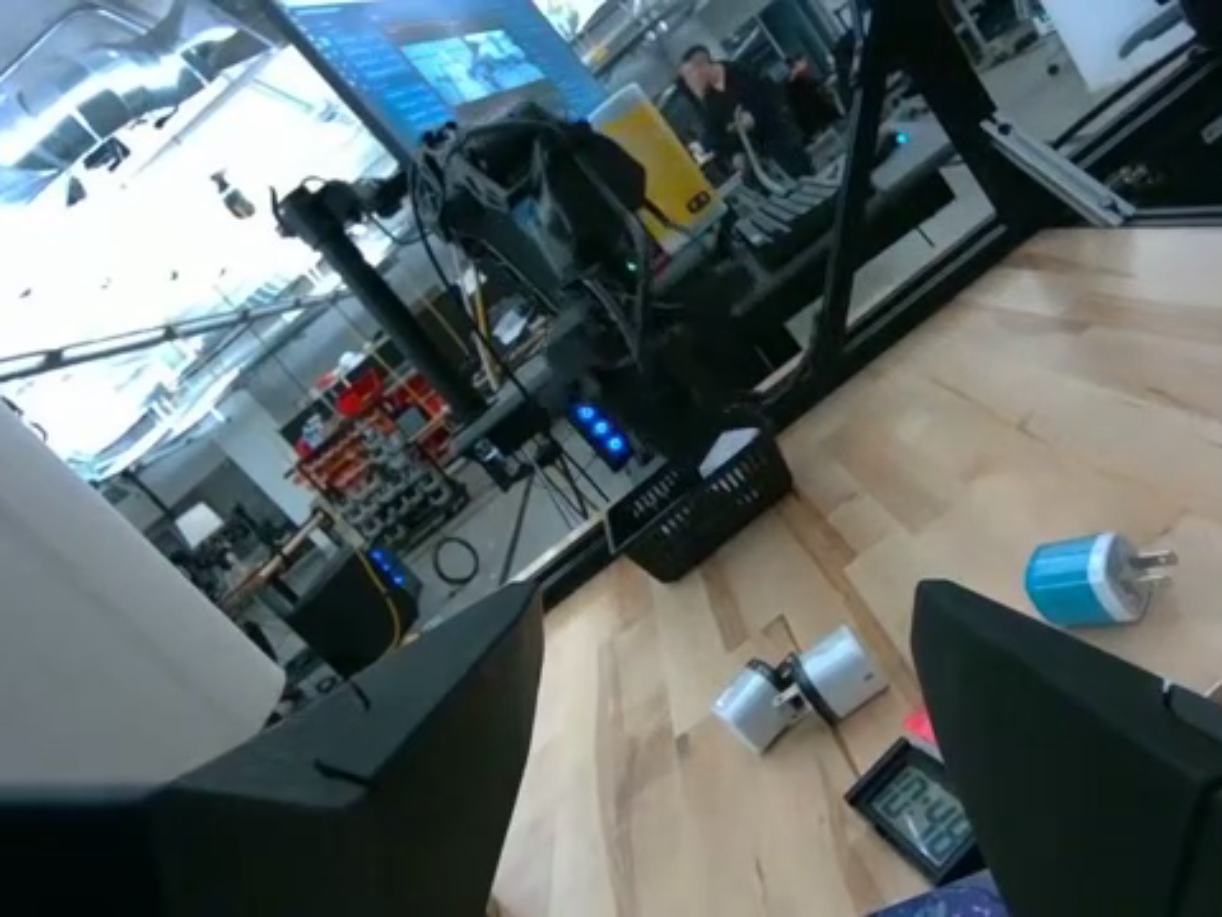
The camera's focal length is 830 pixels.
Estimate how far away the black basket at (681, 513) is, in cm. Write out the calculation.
Actual span ~ 13.7 cm
Edges: (630, 554), (776, 443)
Span in pixels = sqrt((776 - 630)**2 + (554 - 443)**2) = 183 px
Distance = focal length * actual span / span in pixels = 830 * 13.7 / 183 = 62.1 cm
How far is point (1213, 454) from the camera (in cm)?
35.6
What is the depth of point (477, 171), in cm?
57.0
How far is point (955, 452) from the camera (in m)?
0.51
